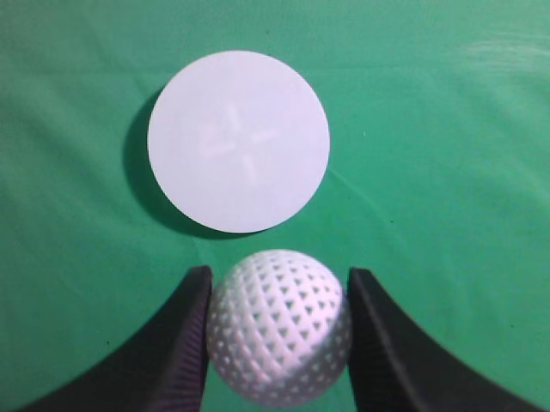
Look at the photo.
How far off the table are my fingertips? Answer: 16.2cm.
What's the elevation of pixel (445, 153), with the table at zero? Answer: 0.0cm.
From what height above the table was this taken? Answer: 28.2cm.
